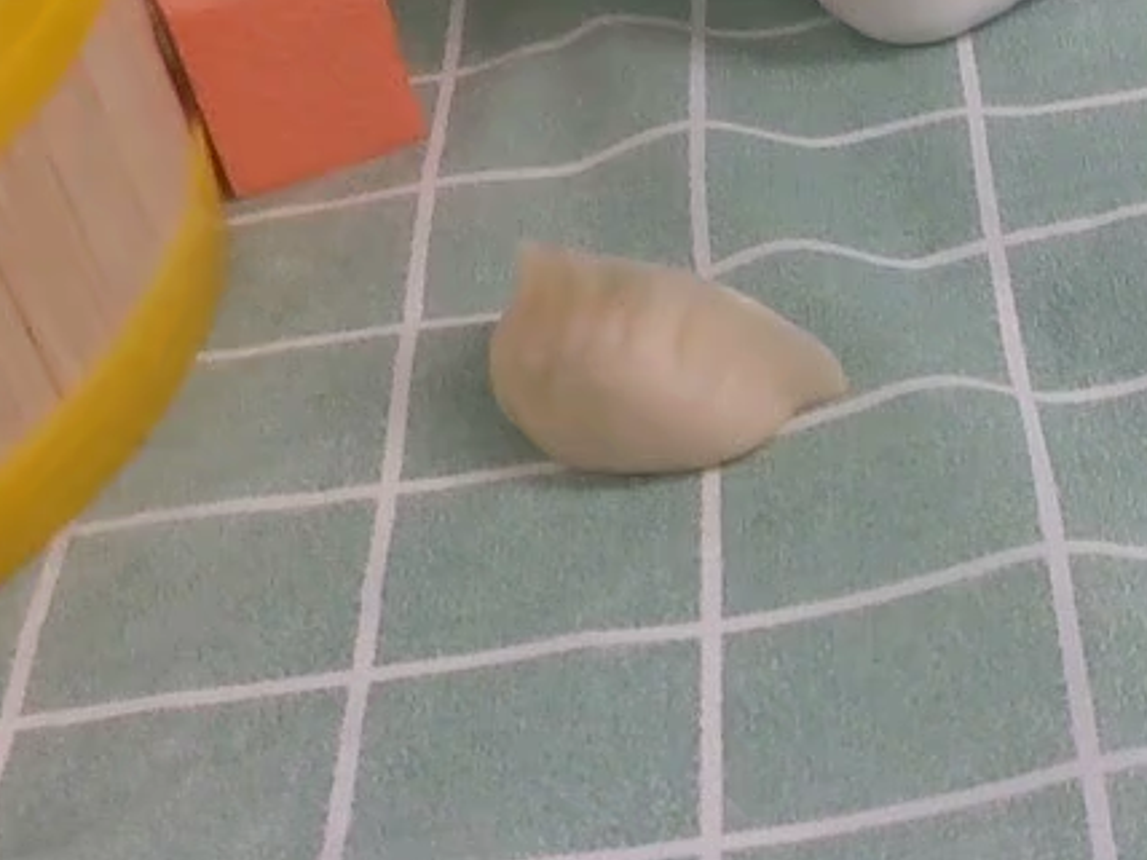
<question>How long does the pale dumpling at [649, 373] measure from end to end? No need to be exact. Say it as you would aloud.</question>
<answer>five centimetres</answer>
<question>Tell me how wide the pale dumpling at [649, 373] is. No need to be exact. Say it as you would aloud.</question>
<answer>three centimetres</answer>
